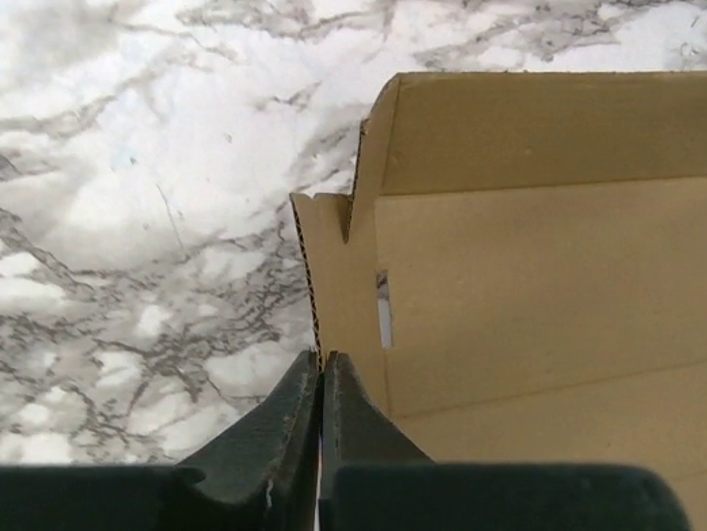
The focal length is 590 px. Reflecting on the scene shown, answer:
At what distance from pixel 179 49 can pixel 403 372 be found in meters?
0.18

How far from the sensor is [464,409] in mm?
242

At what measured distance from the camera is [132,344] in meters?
0.24

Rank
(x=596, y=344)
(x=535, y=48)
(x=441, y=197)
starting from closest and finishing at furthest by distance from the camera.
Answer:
1. (x=441, y=197)
2. (x=596, y=344)
3. (x=535, y=48)

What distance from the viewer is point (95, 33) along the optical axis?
0.28 m

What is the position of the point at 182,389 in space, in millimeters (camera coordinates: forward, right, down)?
(244, -71, 52)

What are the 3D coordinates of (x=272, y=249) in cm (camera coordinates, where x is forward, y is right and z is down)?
(26.4, -3.6, -0.7)

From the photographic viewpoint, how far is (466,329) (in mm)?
241

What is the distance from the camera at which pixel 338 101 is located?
28.8 centimetres

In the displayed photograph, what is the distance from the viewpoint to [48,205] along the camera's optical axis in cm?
25.4

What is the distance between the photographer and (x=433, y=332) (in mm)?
237

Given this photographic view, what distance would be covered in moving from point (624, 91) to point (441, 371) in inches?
5.08

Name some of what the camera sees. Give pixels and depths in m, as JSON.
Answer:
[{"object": "box", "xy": [573, 270], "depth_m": 0.255}]

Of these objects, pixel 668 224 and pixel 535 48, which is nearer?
pixel 668 224

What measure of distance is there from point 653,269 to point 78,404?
0.840ft

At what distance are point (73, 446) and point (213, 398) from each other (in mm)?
57

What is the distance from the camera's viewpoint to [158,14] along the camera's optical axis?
0.28 meters

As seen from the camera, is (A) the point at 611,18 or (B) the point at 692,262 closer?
(B) the point at 692,262
